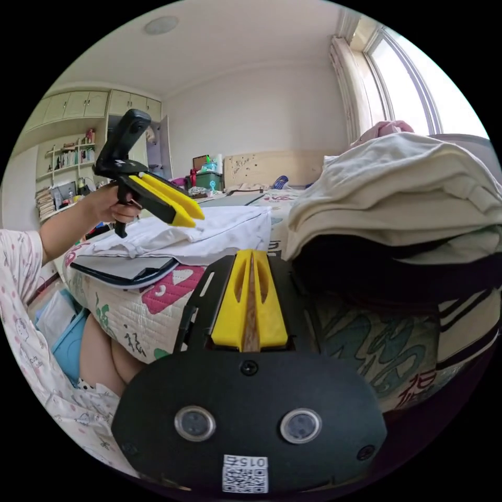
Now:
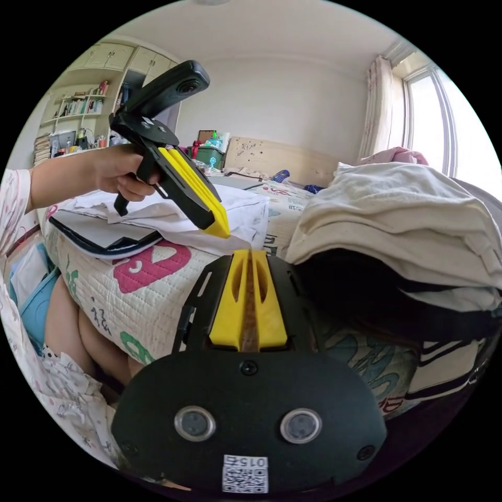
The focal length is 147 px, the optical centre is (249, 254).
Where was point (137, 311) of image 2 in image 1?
[166, 327]
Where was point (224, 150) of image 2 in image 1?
[220, 171]
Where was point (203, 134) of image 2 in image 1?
[197, 161]
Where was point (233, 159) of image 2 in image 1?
[231, 178]
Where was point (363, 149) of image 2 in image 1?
[350, 135]
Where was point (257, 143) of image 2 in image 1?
[250, 156]
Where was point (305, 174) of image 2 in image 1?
[302, 175]
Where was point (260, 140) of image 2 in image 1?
[252, 154]
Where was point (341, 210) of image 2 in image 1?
[317, 203]
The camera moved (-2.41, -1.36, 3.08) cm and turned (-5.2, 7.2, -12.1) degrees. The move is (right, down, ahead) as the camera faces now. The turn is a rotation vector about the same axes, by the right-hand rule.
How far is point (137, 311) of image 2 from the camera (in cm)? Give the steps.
In image 1: (166, 327)
Lens distortion: too large to triangulate
Estimated depth ≈ 17.3 cm
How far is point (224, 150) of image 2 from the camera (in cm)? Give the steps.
In image 1: (220, 171)
Lens distortion: too large to triangulate
Estimated depth ≈ 268.2 cm
